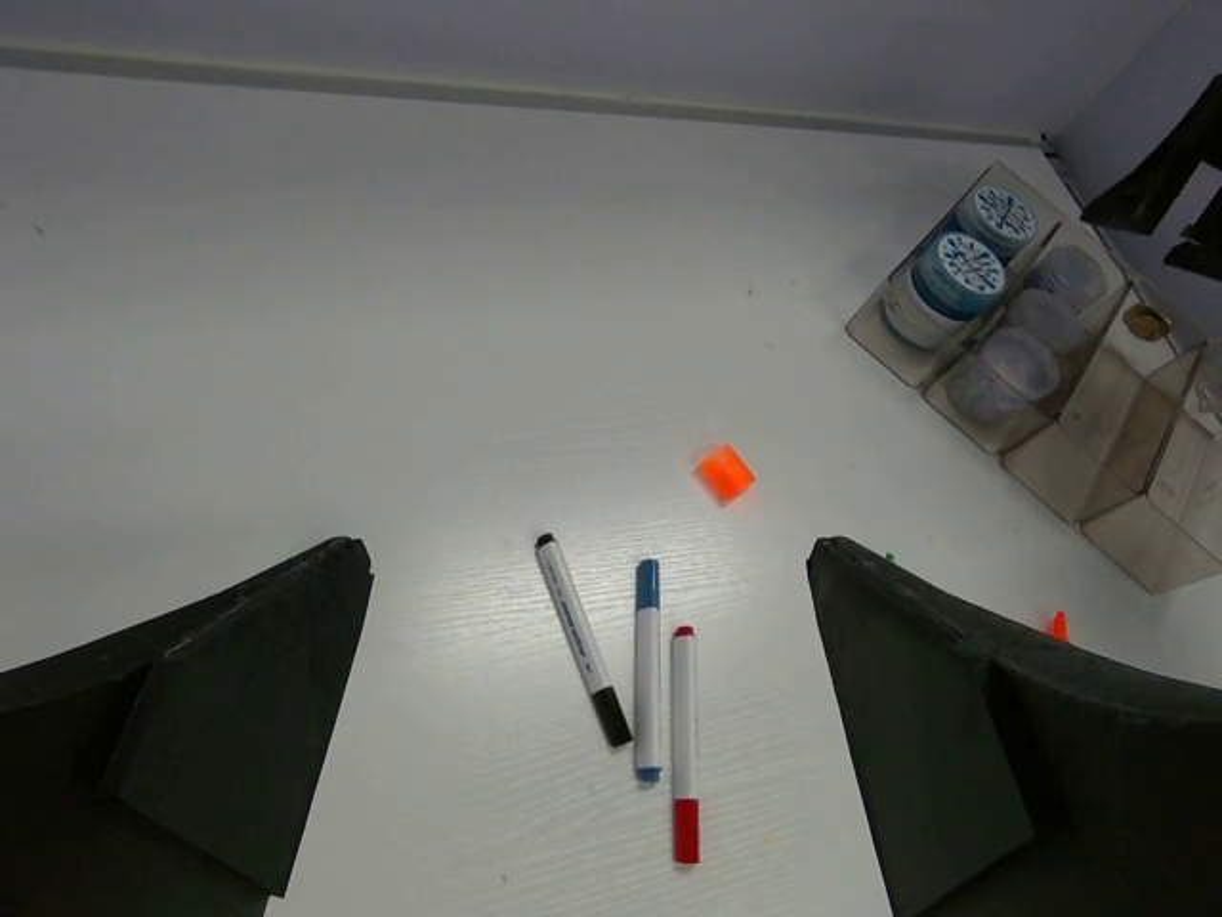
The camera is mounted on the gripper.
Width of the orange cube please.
3.0 cm
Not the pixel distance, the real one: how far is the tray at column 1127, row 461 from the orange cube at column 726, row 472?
34.8 cm
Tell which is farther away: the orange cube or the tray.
the tray
